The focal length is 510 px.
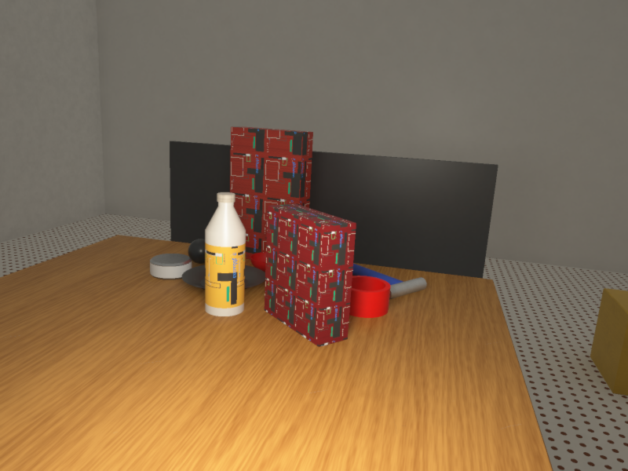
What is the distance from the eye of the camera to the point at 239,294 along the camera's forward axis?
0.891 m

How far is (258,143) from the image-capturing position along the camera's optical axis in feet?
3.784

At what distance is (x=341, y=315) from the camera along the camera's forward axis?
802 millimetres

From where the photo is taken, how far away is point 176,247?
129.2 centimetres

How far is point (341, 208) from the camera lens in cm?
153.4

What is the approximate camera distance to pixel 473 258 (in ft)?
4.834

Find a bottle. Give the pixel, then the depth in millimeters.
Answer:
(224, 260), 862 millimeters

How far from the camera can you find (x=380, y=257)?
153.8cm

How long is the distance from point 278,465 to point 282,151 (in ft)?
2.430

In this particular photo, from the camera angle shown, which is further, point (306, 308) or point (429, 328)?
point (429, 328)

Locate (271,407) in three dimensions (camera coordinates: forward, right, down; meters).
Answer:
(0.625, -0.052, 0.209)

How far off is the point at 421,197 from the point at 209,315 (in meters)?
0.801

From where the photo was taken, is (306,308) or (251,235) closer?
(306,308)

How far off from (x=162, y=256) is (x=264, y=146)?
32.8 cm

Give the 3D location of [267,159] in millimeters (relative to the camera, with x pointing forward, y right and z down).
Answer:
(1152, -105, -170)

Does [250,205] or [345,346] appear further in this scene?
[250,205]

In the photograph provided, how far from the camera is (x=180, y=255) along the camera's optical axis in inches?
43.51

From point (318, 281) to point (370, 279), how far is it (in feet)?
0.766

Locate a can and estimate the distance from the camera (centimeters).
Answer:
(169, 266), 104.2 centimeters

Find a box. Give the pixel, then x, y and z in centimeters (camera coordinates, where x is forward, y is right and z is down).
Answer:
(309, 272), at (78.9, -0.7, 5.6)
